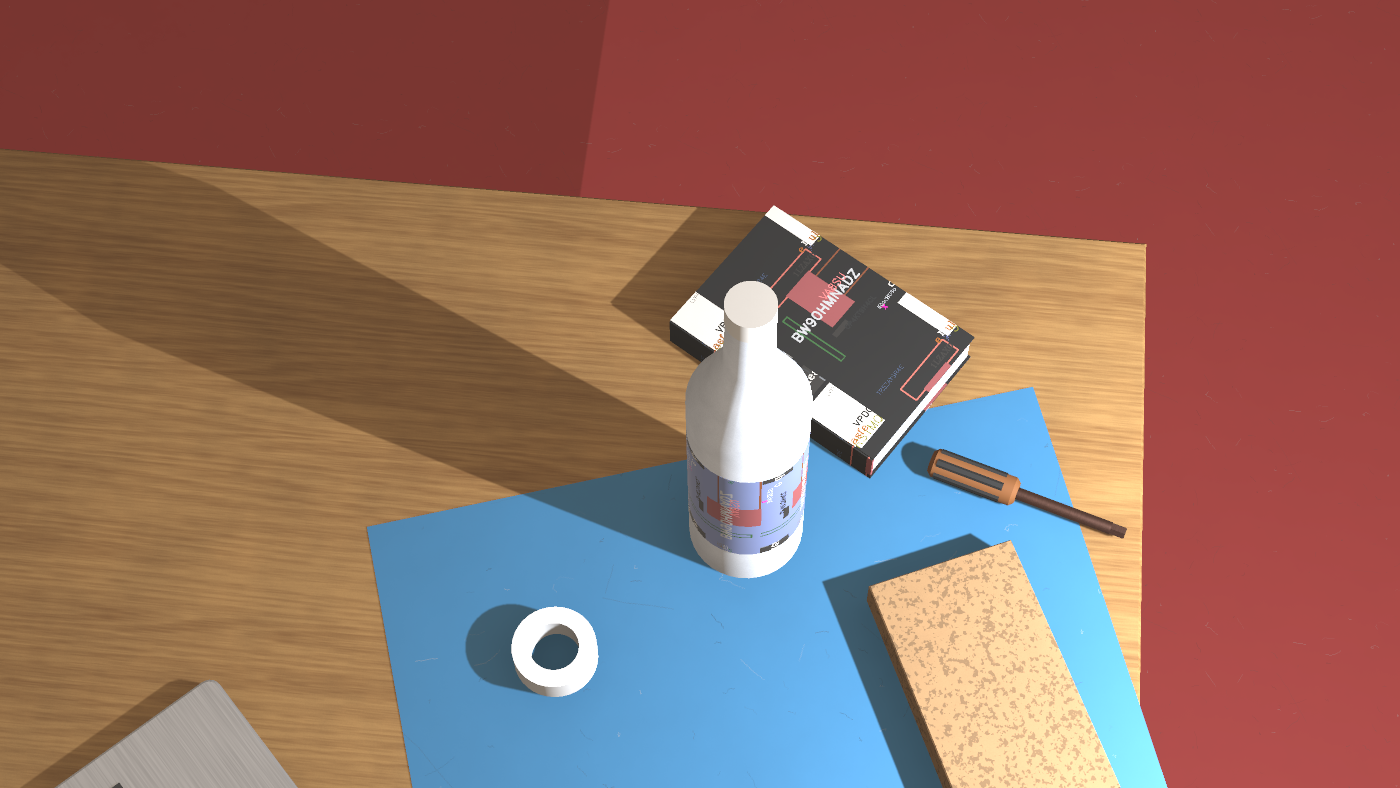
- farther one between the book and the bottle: The book
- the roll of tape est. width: 0.2ft
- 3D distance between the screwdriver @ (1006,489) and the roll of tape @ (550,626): 1.0ft
